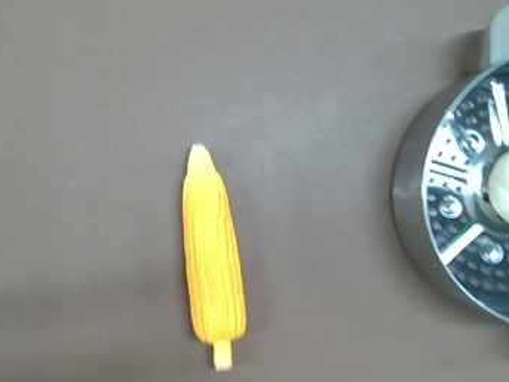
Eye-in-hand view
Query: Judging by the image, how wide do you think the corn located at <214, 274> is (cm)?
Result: 4.9
